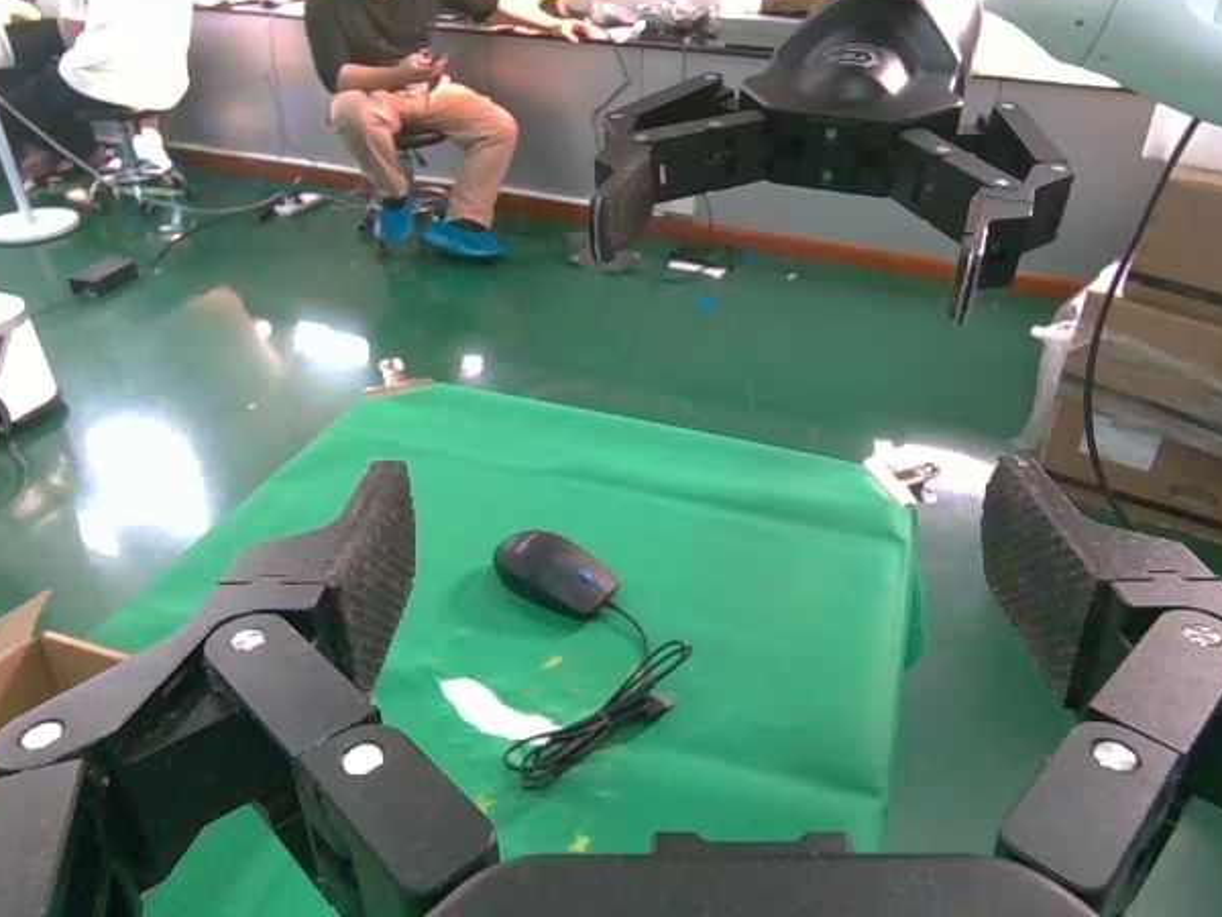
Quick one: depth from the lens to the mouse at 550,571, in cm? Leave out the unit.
69.6
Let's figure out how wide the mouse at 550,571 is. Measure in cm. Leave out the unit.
5.4
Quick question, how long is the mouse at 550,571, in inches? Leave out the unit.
3.8
